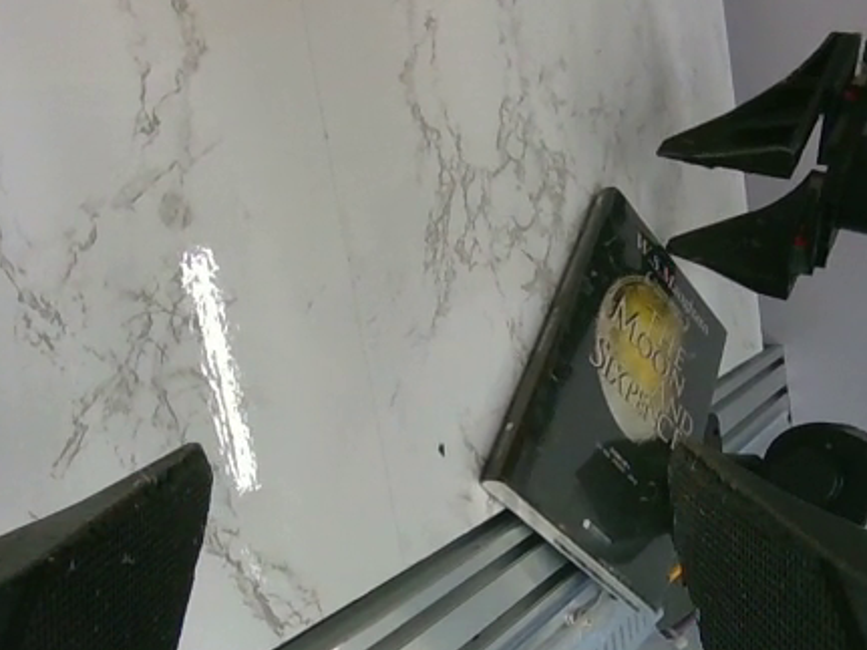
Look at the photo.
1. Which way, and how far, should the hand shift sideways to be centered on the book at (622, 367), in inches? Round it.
4 inches to the right
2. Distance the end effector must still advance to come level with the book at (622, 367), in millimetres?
roughly 216 millimetres
